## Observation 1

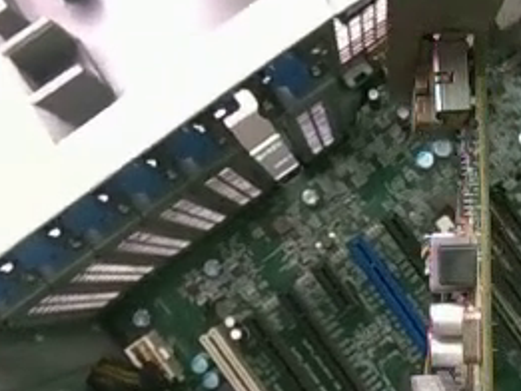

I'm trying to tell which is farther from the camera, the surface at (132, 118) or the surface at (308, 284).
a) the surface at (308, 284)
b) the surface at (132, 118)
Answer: a
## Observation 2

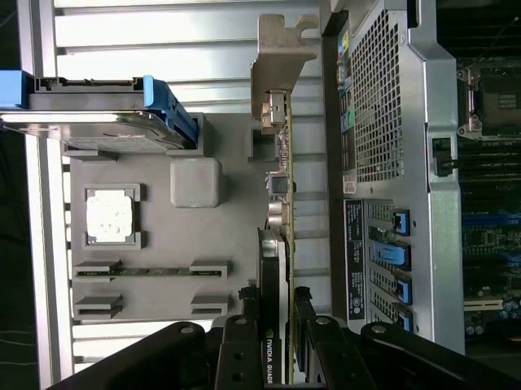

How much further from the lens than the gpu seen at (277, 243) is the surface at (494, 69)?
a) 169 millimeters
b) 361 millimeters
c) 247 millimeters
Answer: a
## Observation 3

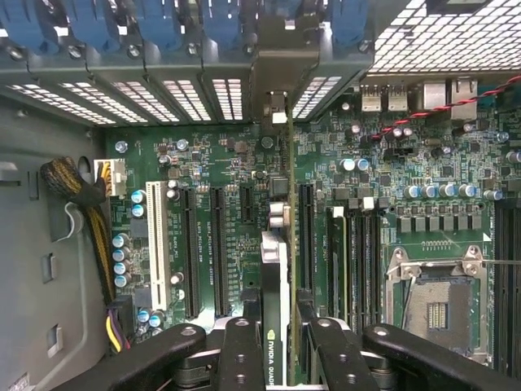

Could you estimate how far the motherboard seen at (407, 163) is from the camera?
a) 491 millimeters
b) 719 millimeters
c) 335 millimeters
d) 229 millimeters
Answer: d
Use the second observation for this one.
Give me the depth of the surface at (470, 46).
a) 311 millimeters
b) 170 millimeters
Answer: a
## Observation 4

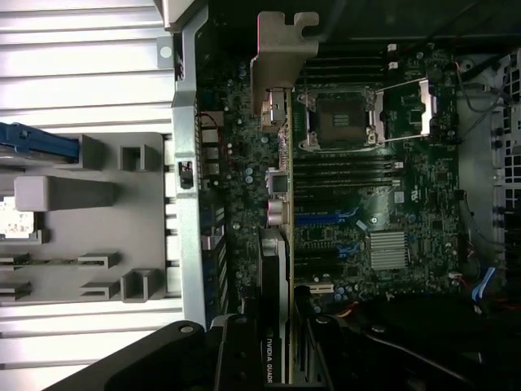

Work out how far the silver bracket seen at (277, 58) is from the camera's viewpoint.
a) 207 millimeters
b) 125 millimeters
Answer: b
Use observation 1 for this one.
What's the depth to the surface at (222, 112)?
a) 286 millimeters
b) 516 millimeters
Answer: a
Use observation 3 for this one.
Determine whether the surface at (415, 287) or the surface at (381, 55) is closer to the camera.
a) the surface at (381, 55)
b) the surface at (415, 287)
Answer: a
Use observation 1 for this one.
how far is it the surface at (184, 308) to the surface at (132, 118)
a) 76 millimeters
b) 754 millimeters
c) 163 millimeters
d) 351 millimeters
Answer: c
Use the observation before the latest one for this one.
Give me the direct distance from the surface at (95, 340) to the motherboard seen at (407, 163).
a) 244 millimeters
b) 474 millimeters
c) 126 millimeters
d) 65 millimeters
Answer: a
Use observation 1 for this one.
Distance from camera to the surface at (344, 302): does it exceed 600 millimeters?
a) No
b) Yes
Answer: a
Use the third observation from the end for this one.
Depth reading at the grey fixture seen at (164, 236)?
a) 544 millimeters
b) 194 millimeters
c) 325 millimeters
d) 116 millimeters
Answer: c
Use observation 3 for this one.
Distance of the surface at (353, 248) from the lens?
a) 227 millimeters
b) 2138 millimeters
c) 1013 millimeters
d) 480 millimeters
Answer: a
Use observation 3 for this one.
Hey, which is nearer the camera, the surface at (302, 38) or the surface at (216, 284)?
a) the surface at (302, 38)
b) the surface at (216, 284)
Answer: a
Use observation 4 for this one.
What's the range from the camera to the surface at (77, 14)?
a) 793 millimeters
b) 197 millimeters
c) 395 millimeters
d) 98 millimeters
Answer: c
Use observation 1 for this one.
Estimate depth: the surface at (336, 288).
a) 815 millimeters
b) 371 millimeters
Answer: b
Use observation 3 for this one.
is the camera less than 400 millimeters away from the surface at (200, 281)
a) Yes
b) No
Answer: a
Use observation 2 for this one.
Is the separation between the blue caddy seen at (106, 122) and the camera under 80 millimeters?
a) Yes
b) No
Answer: b
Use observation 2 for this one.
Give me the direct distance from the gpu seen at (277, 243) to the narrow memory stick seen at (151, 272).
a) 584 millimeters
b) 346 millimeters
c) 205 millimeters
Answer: c
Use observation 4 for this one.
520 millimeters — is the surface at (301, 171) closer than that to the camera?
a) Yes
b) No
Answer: a
